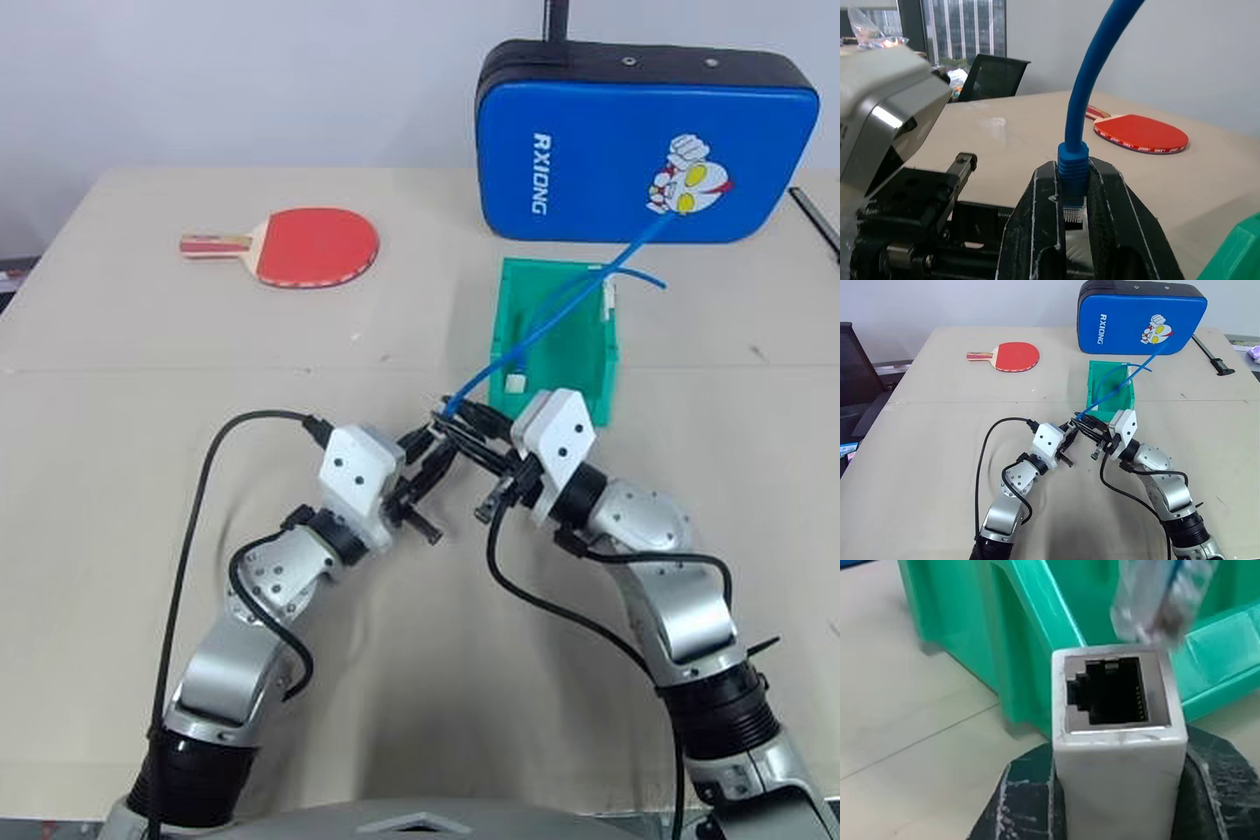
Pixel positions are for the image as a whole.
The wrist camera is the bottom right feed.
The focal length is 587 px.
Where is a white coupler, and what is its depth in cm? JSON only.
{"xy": [1119, 755], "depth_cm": 7.7}
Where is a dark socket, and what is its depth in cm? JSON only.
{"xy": [1116, 689], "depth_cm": 8.7}
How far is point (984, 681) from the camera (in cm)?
23.8
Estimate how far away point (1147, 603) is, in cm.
7.3
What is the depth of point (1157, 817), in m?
0.084
